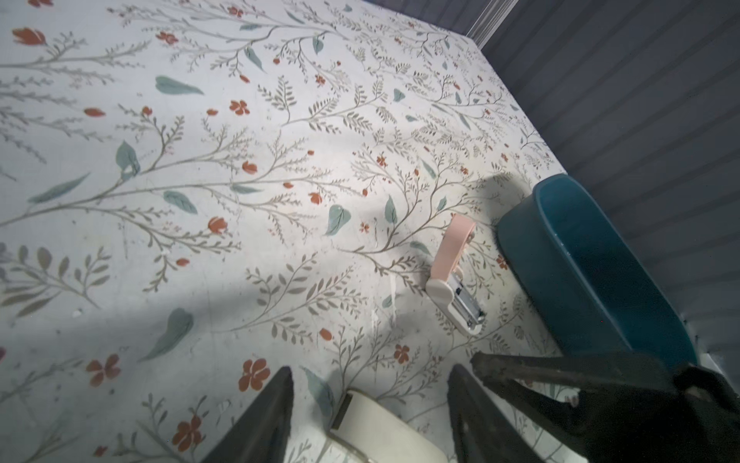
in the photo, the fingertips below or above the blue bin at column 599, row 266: below
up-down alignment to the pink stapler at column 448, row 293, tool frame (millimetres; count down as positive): 56
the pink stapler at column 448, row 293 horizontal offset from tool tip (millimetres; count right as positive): 68
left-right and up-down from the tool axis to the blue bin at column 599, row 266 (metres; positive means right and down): (0.329, 0.118)
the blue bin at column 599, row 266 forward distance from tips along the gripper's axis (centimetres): 24.3
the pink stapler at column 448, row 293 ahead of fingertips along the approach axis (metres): 0.114
